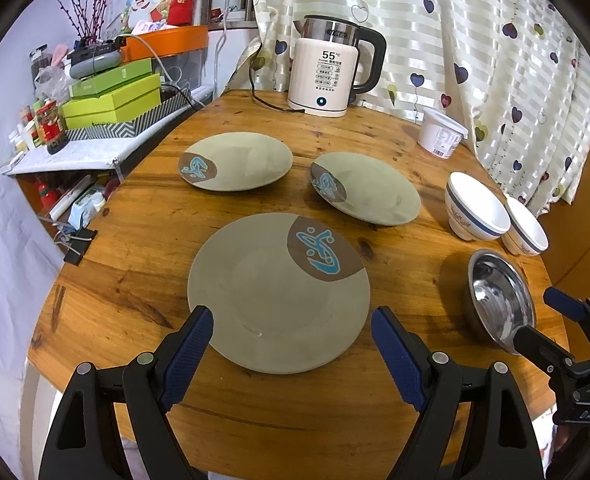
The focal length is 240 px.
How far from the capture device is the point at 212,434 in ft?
0.37

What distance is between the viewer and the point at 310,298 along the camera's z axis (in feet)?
0.62

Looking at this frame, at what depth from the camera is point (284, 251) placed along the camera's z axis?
217 millimetres

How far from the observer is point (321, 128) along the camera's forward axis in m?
0.42

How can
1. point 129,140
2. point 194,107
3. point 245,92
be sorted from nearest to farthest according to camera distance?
point 129,140, point 194,107, point 245,92

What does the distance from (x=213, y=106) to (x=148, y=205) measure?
355 mm

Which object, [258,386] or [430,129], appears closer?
[258,386]

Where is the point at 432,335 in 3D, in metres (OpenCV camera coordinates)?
(0.128, 0.087, 0.180)

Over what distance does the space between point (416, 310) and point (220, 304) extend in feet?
0.58

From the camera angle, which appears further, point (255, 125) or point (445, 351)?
point (255, 125)

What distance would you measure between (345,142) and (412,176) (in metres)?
0.13

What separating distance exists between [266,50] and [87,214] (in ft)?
2.37

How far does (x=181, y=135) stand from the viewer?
0.36m

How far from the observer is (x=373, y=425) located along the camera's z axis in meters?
0.13

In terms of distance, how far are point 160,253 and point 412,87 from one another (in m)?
0.77

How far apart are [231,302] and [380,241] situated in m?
0.17

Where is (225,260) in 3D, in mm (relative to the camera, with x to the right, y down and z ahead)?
(-60, 17, 199)

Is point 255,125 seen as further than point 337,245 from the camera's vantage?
Yes

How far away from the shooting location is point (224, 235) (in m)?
0.21

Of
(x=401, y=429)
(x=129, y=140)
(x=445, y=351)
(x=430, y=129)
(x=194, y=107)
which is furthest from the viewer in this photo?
(x=194, y=107)

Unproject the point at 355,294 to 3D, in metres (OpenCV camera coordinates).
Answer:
(0.051, 0.045, 0.189)

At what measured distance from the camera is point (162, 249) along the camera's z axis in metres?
0.21

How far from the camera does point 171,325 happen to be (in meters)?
0.16
